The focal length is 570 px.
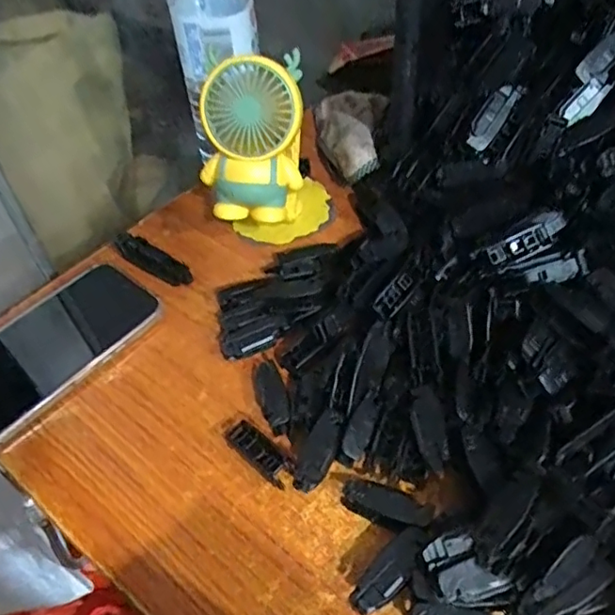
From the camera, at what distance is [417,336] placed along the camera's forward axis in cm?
35.8

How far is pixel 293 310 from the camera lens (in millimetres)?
399

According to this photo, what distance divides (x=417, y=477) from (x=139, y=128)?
938mm

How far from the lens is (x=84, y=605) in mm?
711

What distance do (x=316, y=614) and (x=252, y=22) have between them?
1.361 feet

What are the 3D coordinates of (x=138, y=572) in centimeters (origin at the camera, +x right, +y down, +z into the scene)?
(-9.1, 14.2, 30.7)

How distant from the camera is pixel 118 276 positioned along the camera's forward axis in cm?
43.1

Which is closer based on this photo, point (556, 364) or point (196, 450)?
point (556, 364)

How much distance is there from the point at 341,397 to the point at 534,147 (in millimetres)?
209

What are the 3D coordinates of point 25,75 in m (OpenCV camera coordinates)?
(-0.299, -0.246, 0.609)

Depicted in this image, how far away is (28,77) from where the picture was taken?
2.011 ft

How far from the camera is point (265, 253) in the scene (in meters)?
0.476

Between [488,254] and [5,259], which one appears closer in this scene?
[488,254]

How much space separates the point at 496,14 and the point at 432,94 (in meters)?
0.074

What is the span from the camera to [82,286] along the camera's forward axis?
1.420ft

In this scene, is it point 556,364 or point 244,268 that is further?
point 244,268

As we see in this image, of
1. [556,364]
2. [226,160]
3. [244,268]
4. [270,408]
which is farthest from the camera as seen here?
[244,268]

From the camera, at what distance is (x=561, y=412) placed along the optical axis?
0.297 m

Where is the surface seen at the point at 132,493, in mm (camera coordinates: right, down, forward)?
(-103, 109, 337)

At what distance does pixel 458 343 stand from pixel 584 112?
18.7 centimetres

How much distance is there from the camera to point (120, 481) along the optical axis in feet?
1.118

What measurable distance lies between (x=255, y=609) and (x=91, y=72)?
2.088 feet

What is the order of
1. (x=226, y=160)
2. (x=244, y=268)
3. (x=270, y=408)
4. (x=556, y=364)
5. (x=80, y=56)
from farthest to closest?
1. (x=80, y=56)
2. (x=244, y=268)
3. (x=226, y=160)
4. (x=270, y=408)
5. (x=556, y=364)
